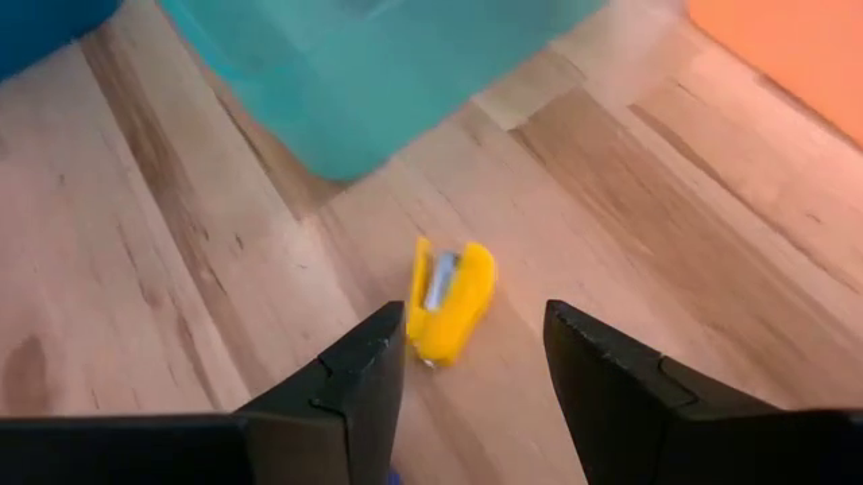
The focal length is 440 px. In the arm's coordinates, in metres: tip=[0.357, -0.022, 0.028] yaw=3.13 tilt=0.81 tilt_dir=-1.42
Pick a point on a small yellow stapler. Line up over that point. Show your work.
Small yellow stapler: pixel (452, 302)
Spot straight below the gripper: (489, 351)
Offset right in the image ≈ -0.010 m
Offset up in the image ≈ 0.012 m
Image right, in the arm's axes = (cos(yaw), sin(yaw)) = (cos(3.13), sin(3.13)) = (-1.000, 0.012)
Image up, in the arm's axes = (-sin(yaw), cos(yaw)) = (-0.012, -1.000)
Move = offset right × image right + offset up × image up = -0.010 × (-1.000, 0.012) + 0.012 × (-0.012, -1.000) = (0.010, -0.012) m
Goal = tip + move = (0.357, -0.022) + (0.010, -0.012) = (0.367, -0.034) m
Distance to move = √(0.010² + (-0.012)²) = 0.016 m
Lined up before moving (within 0.02 m)? 0.016 < 0.02, so yes
